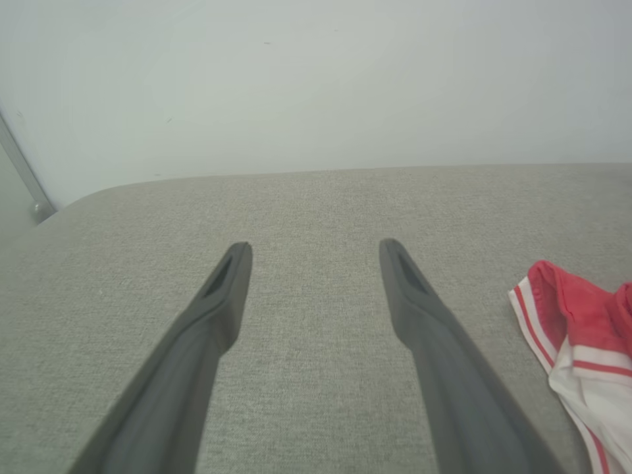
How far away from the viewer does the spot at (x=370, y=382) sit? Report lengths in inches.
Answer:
7.5 in
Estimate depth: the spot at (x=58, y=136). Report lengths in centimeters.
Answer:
65.3 cm
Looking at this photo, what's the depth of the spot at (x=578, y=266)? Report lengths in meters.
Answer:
0.244 m
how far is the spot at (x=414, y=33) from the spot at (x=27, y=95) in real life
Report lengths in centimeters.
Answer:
72.5 cm
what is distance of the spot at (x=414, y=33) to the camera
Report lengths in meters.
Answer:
0.500 m
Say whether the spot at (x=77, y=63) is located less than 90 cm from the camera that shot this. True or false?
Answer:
true
